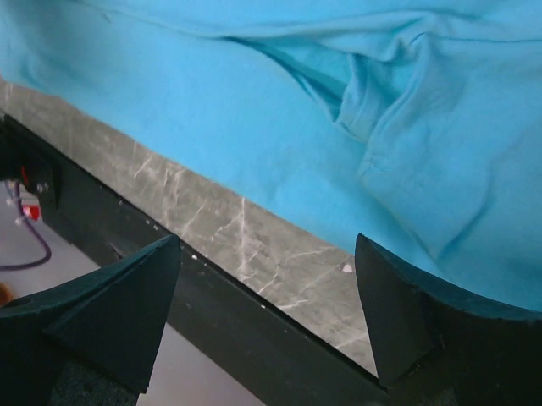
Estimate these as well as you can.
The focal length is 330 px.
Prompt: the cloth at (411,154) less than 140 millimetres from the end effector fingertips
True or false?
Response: true

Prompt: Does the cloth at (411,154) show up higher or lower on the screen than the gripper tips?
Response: higher

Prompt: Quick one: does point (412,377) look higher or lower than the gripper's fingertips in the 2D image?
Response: lower

